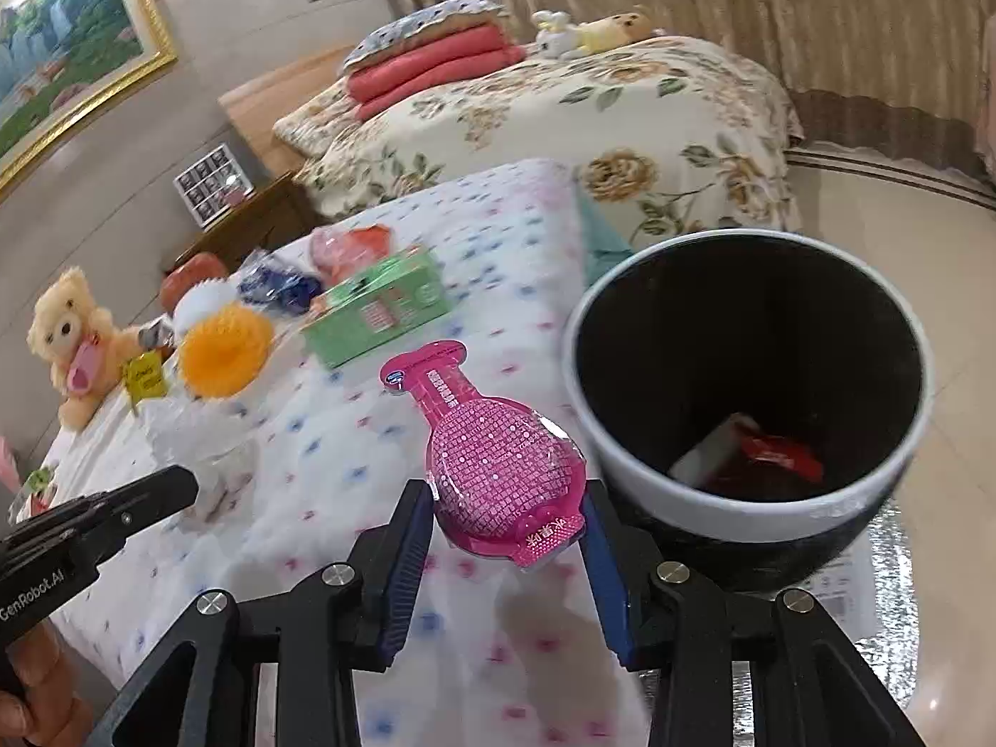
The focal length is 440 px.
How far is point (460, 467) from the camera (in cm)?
12.3
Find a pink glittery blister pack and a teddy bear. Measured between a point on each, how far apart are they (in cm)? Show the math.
Pink glittery blister pack: at (505, 473), depth ~ 11.8 cm
Teddy bear: at (560, 39), depth ~ 97.9 cm
Offset in the image plane ~ 102.1 cm
Depth offset = 97.9 - 11.8 = 86.1 cm
Straight-line distance = sqrt(offset in the image plane**2 + depth offset**2) = sqrt(102.1**2 + 86.1**2) = 133.6 cm
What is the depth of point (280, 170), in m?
1.39
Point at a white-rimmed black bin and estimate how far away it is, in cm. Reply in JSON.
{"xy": [785, 331], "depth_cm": 26.3}
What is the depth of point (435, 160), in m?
1.03
